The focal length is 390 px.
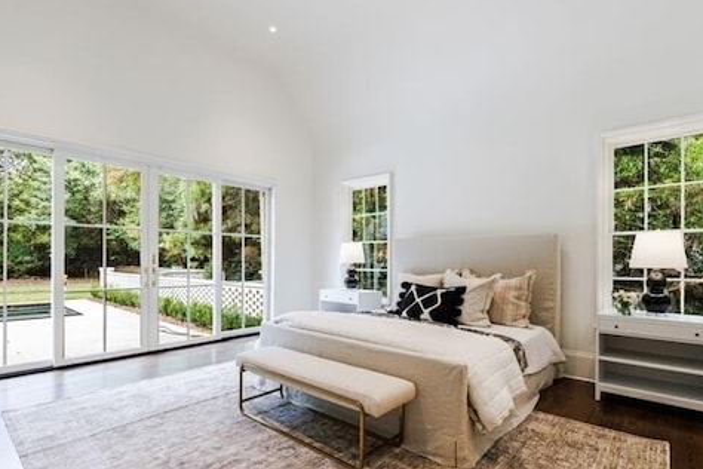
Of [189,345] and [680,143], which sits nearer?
[680,143]

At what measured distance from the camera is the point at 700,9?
2.80m

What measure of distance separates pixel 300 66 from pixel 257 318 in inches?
131

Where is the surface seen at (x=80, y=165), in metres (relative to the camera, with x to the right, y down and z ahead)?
(-2.65, -0.66, 4.13)

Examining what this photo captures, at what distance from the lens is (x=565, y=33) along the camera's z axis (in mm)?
3337

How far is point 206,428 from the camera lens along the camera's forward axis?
8.09 ft

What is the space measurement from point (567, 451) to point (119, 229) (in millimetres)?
4474

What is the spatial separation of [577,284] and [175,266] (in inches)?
168

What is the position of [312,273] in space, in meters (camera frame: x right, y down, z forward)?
(-0.57, 0.62, 6.00)

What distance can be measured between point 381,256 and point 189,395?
9.49 ft

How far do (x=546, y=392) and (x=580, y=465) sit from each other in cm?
120

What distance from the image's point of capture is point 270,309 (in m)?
5.54

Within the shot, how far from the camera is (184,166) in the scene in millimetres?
4710

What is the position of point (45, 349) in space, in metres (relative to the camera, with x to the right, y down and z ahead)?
(-2.86, 1.09, 3.82)

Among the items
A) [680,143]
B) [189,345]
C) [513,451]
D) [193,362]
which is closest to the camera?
[513,451]

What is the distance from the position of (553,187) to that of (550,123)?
0.60 m

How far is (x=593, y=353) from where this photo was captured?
329 centimetres

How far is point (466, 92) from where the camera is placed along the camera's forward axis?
13.7 ft

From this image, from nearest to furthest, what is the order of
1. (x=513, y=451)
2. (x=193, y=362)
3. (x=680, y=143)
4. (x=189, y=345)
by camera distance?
(x=513, y=451), (x=680, y=143), (x=193, y=362), (x=189, y=345)

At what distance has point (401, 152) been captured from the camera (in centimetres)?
493

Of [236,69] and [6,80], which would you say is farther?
[236,69]

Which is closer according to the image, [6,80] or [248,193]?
[6,80]

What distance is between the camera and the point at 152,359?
4127 mm
